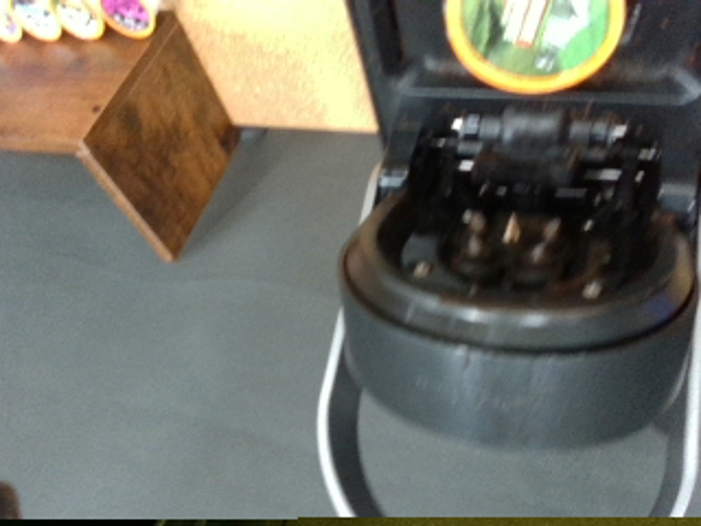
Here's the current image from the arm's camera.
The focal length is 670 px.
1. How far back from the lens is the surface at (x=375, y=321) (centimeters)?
18.2 centimeters
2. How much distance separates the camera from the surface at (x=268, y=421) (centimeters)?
49.7 centimeters
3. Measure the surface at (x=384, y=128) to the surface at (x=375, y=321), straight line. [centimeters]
10.4 centimeters
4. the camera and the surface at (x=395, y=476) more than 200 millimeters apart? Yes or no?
Yes
